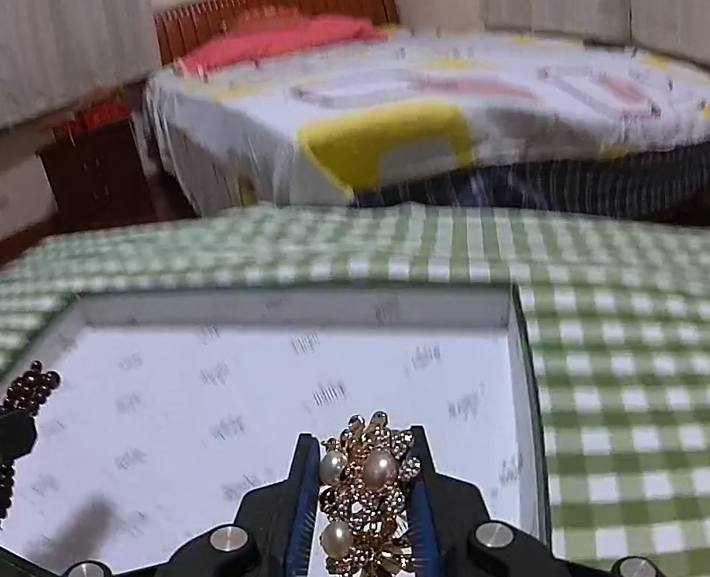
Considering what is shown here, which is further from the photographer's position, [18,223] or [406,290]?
[18,223]

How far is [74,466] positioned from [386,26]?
9.447ft

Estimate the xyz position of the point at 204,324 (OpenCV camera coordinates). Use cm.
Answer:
(-10.6, 2.4, 32.2)

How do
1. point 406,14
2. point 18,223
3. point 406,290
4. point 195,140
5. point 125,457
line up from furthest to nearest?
1. point 406,14
2. point 18,223
3. point 195,140
4. point 406,290
5. point 125,457

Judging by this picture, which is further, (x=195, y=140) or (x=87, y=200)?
(x=87, y=200)

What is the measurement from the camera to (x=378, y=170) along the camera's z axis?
0.538 metres

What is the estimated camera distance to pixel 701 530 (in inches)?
5.79

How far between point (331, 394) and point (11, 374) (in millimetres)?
228

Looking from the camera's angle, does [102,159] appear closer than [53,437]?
No

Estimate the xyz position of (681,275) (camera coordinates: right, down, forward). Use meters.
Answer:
(0.264, -0.017, 0.319)

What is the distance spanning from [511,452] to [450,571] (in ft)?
0.492

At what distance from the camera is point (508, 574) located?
0.064 meters

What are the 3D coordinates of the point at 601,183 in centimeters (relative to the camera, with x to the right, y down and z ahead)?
(42.0, -18.7, 72.3)

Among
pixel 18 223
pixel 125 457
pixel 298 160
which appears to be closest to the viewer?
pixel 125 457

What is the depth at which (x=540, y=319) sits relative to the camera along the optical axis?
0.285 meters

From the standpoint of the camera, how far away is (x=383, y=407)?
240 millimetres

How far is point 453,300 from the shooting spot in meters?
0.279

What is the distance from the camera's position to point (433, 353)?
270mm

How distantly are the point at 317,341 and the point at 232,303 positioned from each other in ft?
0.214

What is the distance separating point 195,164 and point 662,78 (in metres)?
1.217

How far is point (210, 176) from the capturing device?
37.61 inches

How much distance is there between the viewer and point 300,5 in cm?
228.9
